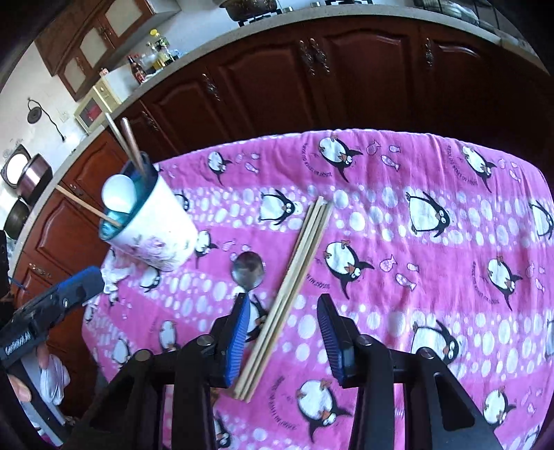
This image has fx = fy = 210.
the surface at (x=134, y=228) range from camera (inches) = 7.9
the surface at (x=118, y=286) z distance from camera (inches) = 12.2
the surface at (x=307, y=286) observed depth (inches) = 8.3
